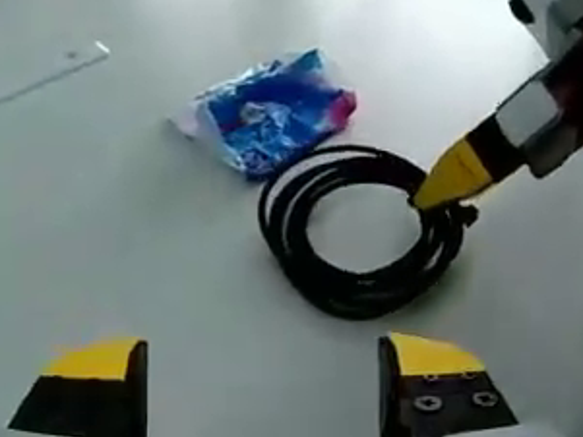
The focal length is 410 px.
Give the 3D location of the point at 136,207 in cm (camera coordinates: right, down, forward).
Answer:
(-9.8, -0.5, 24.8)

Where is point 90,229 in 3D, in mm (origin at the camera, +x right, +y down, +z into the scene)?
(-124, 9, 233)

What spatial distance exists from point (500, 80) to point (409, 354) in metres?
0.407

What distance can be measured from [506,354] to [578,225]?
0.134 meters

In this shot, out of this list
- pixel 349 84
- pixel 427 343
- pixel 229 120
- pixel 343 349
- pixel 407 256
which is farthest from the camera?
pixel 349 84

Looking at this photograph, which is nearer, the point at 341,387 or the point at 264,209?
the point at 341,387

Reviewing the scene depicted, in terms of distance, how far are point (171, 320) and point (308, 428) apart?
0.284ft

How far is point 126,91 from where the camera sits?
0.339 metres

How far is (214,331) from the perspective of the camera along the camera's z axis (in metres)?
0.196

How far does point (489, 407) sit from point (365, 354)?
11.7 cm

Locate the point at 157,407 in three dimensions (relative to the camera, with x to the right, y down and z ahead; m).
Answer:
(-0.059, 0.088, 0.167)

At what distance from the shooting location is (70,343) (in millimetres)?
182

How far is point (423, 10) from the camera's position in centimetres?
54.2

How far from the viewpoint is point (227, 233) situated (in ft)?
0.785

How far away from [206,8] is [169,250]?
402mm

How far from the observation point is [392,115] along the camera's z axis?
0.334 meters

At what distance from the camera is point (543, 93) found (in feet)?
0.528

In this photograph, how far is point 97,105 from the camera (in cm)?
32.4

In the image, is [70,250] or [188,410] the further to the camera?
[70,250]

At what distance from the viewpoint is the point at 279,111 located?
30.8cm

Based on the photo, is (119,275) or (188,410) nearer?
(188,410)

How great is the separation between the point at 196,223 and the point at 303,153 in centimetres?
9.5

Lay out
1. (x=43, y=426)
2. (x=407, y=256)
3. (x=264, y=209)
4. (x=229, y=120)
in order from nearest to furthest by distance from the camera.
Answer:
(x=43, y=426), (x=407, y=256), (x=264, y=209), (x=229, y=120)
